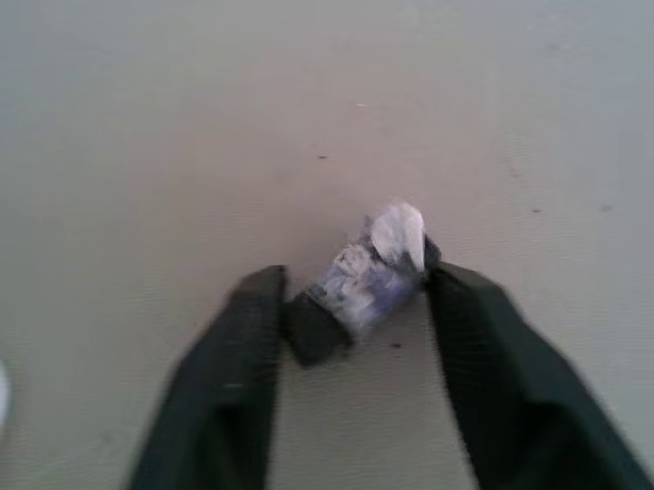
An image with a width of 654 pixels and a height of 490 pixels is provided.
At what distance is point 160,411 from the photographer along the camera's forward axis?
0.200 feet

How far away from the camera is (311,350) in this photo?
0.289 ft

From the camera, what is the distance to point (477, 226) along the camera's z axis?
4.49 inches

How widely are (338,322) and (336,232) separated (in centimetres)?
3.0

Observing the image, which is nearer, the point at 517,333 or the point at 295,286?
the point at 517,333

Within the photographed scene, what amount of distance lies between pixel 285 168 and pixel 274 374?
0.063m

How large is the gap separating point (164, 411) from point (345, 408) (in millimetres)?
47

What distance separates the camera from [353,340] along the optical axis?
92 millimetres

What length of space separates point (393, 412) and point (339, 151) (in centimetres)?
7.5

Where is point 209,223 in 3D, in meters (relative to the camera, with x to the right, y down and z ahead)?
(-0.031, -0.006, 0.115)

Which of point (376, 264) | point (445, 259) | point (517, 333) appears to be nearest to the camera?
point (517, 333)

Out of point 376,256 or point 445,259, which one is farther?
point 445,259

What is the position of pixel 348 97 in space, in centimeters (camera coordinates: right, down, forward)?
(0.9, -4.7, 13.1)

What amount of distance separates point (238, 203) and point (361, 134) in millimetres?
43

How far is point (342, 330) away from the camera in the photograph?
9.4 centimetres

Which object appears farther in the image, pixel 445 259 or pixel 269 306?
pixel 445 259

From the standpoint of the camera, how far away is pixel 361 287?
0.284ft

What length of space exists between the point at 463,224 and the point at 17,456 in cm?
12.5

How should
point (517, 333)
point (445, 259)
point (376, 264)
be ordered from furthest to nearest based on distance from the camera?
point (445, 259), point (376, 264), point (517, 333)

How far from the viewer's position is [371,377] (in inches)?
3.85

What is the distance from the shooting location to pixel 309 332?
0.289ft

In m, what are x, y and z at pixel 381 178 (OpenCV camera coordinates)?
(0.018, -0.019, 0.120)

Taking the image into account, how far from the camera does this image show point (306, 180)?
12.0 centimetres
